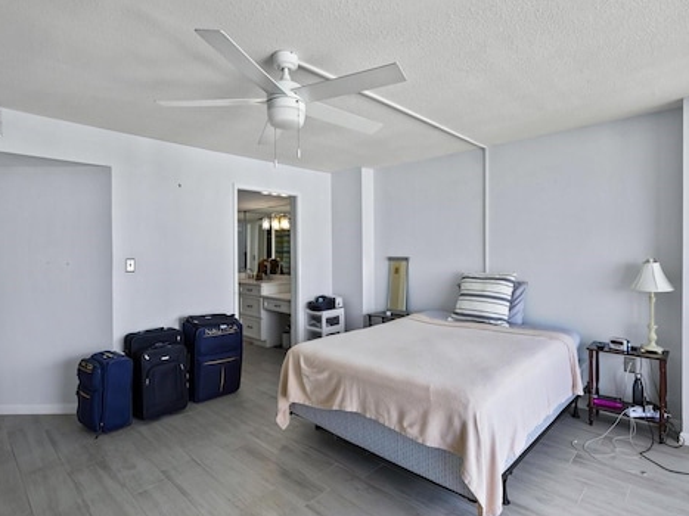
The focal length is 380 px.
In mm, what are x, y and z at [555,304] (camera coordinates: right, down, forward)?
(1943, 426, 3538)

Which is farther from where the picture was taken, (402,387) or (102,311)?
(102,311)

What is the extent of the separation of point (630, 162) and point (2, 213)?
526cm

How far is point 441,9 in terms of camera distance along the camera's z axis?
65.5 inches

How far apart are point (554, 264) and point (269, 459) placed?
2.92 m

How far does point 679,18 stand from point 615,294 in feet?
7.07

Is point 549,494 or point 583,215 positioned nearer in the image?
point 549,494

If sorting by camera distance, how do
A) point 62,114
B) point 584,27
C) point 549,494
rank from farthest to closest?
point 62,114
point 549,494
point 584,27

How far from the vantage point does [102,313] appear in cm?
339

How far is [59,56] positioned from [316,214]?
3.32 m

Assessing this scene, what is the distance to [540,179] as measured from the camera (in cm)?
360

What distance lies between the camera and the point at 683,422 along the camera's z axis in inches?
107

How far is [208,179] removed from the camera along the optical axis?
13.1 ft

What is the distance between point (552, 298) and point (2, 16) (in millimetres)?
4168

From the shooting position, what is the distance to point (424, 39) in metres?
1.89

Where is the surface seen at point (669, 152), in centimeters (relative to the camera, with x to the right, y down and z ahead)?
(250, -81, 294)

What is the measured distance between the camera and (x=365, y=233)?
16.3ft

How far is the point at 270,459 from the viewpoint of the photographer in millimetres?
2599

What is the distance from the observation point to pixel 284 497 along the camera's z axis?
86.2 inches

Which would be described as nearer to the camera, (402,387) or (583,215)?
(402,387)

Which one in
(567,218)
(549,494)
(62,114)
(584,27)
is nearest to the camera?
(584,27)

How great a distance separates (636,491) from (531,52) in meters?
2.52

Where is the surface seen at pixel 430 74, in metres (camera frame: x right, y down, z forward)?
(0.51, -1.09, 2.27)
